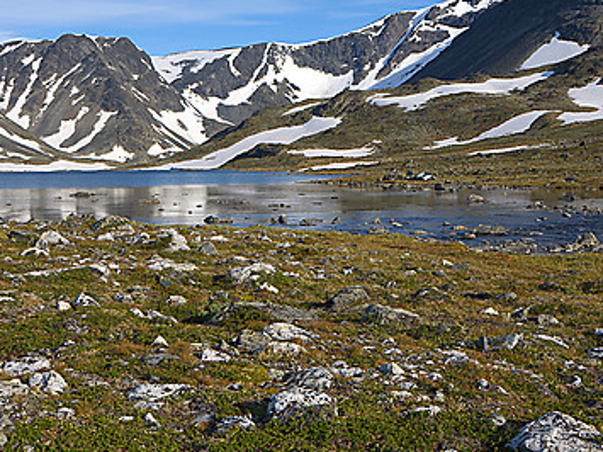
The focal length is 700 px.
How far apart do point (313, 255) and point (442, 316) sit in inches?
787

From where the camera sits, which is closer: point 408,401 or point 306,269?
point 408,401

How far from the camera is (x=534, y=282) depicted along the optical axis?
123 ft

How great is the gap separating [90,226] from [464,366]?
43.8 m

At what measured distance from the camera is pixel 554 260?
47.1m

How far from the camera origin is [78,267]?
32386 millimetres

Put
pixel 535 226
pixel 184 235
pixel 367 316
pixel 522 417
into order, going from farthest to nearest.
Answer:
1. pixel 535 226
2. pixel 184 235
3. pixel 367 316
4. pixel 522 417

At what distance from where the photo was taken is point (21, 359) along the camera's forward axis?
18.8 meters

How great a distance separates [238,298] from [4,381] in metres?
12.7

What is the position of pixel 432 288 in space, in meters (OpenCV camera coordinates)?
(6.35, 2.98, 33.67)

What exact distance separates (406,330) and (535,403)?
742cm

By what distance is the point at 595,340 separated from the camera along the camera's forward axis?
24.0 m

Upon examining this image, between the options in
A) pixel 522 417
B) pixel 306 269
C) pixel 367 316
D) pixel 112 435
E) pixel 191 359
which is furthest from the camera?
pixel 306 269

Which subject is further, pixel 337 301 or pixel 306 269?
pixel 306 269

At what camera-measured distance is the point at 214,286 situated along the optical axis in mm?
32342

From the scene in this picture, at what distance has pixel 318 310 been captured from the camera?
2740 cm

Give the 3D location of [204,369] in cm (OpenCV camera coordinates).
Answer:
(-253, 379, 1894)

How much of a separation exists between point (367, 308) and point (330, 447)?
489 inches

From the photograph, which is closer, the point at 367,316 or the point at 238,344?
the point at 238,344

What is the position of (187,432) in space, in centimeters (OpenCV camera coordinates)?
(-230, 421, 1473)

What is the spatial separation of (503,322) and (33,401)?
1772cm

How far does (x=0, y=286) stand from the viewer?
91.8 ft

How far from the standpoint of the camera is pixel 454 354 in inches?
840
